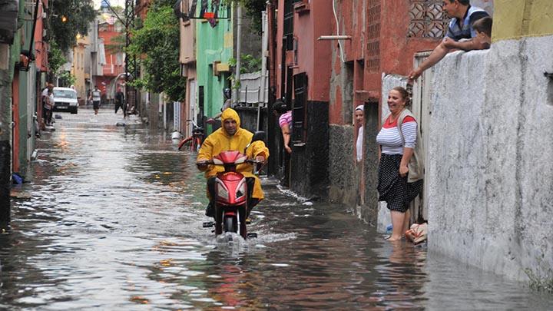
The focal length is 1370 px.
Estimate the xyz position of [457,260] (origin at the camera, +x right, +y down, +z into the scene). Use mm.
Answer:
(1616, 940, 12195)

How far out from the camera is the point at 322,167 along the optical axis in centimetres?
2083

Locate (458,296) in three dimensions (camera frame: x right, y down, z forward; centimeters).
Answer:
(132, 103, 992)

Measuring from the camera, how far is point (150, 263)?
12.0 m

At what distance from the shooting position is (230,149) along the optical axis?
563 inches

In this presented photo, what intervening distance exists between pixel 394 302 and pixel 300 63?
521 inches

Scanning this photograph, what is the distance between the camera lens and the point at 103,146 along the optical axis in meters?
39.2

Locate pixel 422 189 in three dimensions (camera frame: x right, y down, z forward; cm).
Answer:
(152, 35, 1414)

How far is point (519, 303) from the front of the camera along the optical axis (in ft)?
31.2

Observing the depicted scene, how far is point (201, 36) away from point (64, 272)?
110 ft

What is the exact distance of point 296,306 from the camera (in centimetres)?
944

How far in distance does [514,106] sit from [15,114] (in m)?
14.5

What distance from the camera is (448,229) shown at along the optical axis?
12562 mm

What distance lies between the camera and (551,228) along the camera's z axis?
976cm

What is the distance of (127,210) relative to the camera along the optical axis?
18.5 meters

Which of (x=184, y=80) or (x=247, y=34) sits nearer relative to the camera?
(x=247, y=34)

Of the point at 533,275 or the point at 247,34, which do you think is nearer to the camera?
the point at 533,275

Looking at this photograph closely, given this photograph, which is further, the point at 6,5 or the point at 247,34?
the point at 247,34

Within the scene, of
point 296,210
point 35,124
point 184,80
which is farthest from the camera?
point 184,80

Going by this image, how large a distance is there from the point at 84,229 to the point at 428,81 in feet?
14.1

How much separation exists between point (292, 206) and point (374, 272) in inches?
320

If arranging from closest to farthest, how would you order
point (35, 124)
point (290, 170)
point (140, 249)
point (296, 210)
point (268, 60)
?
point (140, 249) → point (296, 210) → point (290, 170) → point (268, 60) → point (35, 124)

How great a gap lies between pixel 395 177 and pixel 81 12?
50.0 m
